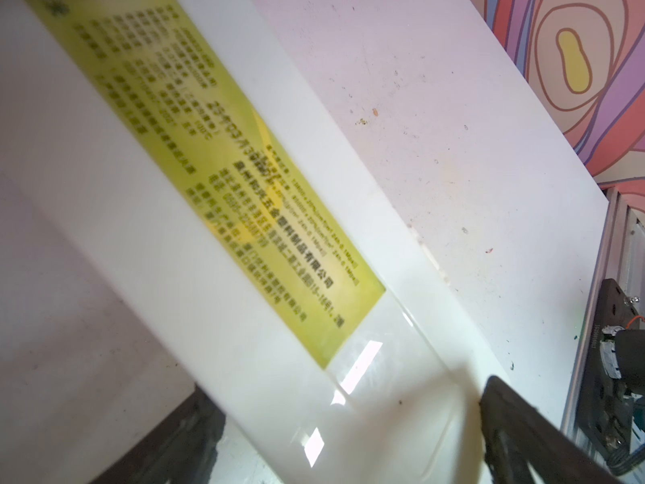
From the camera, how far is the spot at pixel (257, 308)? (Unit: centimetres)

7.9 cm

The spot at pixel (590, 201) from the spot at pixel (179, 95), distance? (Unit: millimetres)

534 mm

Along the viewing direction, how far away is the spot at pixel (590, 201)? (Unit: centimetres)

36.9 cm

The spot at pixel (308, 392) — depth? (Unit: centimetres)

8.2 cm

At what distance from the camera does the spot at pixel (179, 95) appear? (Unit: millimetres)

76 mm

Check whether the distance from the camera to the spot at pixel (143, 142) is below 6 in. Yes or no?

yes

